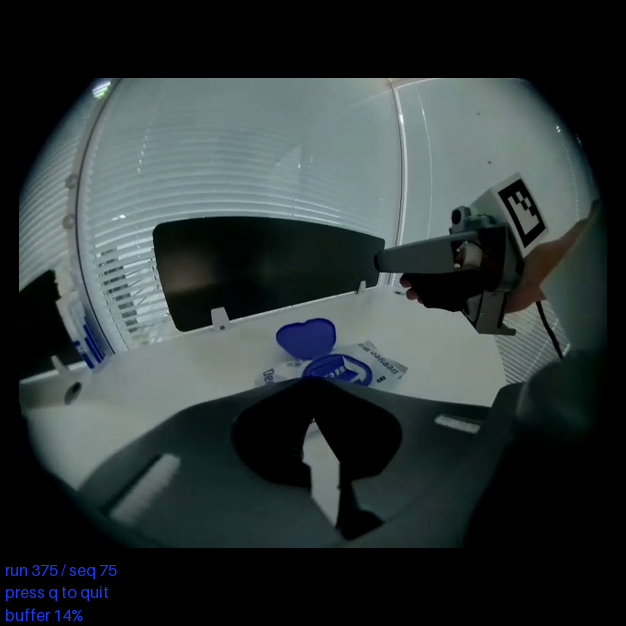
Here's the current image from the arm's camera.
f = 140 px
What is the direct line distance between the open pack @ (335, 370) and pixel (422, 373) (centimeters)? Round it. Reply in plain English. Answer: Straight-line distance, the open pack @ (335, 370) to pixel (422, 373): 17 cm.
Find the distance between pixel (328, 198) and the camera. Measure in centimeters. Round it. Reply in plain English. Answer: The distance from the camera to pixel (328, 198) is 35 cm.
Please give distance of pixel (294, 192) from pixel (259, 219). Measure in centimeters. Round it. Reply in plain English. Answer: The distance of pixel (294, 192) from pixel (259, 219) is about 13 cm.
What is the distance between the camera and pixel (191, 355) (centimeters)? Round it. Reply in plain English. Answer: Pixel (191, 355) appears at a camera distance of 21 cm.
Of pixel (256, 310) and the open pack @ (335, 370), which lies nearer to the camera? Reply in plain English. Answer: Between the open pack @ (335, 370) and pixel (256, 310), the nearer to the camera turns out to be the open pack @ (335, 370).
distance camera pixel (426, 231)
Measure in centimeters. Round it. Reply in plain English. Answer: Looking through the camera, pixel (426, 231) is about 56 cm away.
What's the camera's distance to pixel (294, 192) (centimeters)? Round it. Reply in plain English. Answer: Along the camera's viewing axis, pixel (294, 192) is 29 cm out.
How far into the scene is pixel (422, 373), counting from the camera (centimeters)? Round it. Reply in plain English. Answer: Seen from the camera, pixel (422, 373) lies at a depth of 20 cm.
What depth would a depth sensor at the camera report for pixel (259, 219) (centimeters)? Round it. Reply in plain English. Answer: The distance between the lens and pixel (259, 219) is 25 cm.
